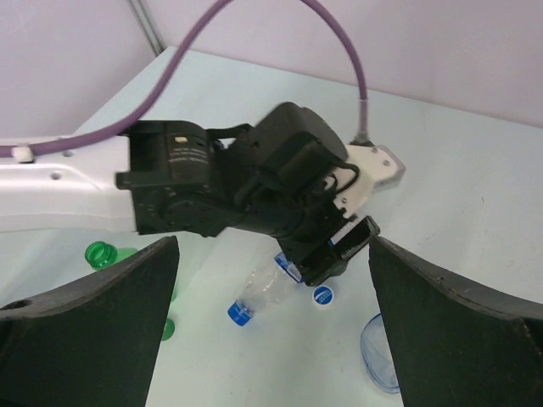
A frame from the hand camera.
Query: If the gripper wants to line up with the blue cap @ (240,314), which way should it move laterally?
Result: left
Query: When the blue cap @ (240,314) is moved to the green bottle @ (103,254), does it go right or left in the photo?
Result: left
Query: Is the white cap @ (323,294) positioned to the left of the end effector?
Result: No
Query: Is the gripper's fingertip position past the blue cap @ (240,314) after moving 65 millimetres forward?
Result: No
